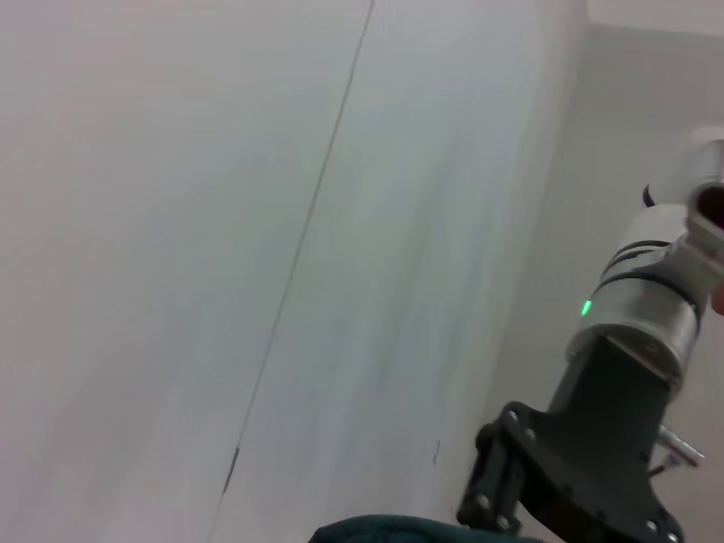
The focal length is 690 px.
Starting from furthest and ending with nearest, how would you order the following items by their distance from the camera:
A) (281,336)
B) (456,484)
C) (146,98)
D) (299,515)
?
(456,484)
(299,515)
(281,336)
(146,98)

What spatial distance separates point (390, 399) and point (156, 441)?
1.710 ft

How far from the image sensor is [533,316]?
1.70 m

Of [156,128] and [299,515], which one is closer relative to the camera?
[156,128]

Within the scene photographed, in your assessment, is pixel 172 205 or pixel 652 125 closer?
pixel 172 205

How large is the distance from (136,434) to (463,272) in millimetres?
797

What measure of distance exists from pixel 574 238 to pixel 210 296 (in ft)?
4.35

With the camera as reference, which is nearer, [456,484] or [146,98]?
[146,98]

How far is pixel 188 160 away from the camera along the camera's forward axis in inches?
19.86

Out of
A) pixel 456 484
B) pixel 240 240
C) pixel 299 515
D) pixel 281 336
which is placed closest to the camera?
pixel 240 240

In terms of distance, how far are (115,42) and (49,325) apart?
0.581ft

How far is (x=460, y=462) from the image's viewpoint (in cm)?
155.2

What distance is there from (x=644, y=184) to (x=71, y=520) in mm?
1557

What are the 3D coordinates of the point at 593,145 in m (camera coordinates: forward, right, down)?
(1.750, 0.602, -0.327)

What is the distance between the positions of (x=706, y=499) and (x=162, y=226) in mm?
1446

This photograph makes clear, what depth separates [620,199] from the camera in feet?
5.57

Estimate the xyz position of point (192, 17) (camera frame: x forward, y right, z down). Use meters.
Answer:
(0.478, -0.111, -0.177)

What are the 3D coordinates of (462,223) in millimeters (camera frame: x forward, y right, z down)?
(1149, 179, -86)

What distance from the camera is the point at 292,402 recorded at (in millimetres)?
735

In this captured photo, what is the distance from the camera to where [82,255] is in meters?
0.43

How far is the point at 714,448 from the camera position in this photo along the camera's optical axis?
59.82 inches

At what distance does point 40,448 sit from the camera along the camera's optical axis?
0.44m

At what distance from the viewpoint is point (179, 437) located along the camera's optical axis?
56.8 cm
